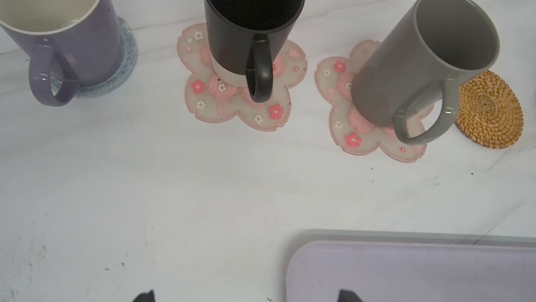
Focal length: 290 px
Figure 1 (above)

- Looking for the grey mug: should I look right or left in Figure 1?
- Right
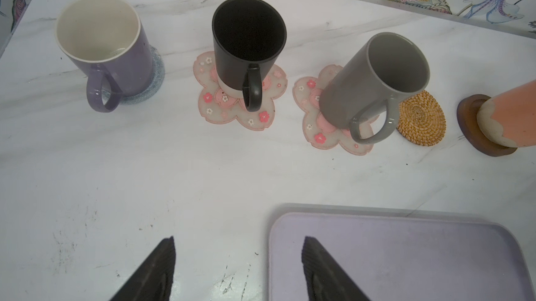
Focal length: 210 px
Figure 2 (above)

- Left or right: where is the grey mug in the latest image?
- Right
